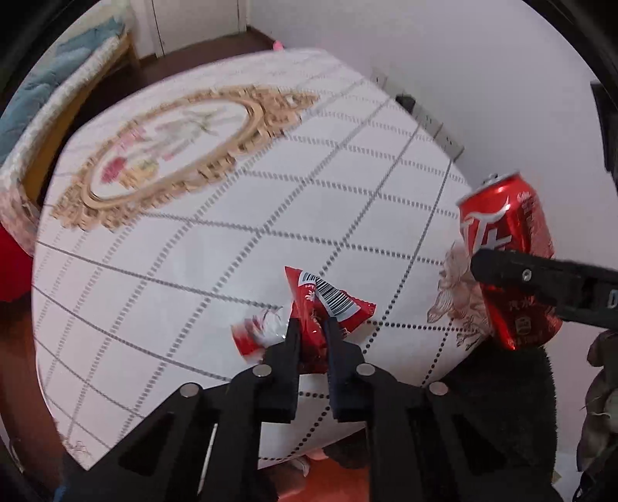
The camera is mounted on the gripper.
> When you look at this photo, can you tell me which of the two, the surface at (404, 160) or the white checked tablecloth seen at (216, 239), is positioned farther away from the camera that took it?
Probably the surface at (404, 160).
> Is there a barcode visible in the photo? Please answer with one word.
Yes
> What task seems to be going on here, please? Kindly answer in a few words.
Clearing items off a table
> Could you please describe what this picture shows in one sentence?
A black gripper holds a crumpled red wrapper with a barcode over a table with a white patterned cover, while another black gripper at the right holds a red can.
